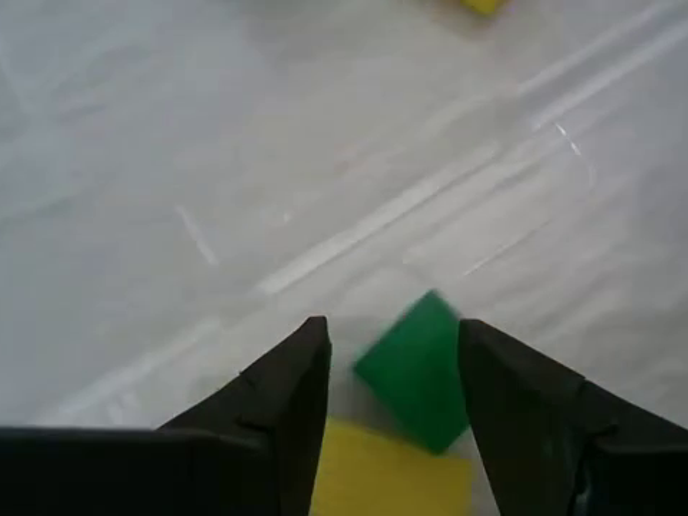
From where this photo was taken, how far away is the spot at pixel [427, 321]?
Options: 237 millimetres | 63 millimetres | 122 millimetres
122 millimetres
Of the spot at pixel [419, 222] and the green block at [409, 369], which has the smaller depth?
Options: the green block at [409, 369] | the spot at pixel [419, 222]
the green block at [409, 369]
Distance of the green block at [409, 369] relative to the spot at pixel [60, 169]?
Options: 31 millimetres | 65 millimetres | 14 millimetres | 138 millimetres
138 millimetres
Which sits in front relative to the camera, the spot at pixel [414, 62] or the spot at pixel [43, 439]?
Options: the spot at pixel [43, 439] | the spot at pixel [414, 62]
the spot at pixel [43, 439]
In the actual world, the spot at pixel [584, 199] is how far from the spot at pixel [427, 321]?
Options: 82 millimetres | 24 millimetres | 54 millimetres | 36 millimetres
82 millimetres
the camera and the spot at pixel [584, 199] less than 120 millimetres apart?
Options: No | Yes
No
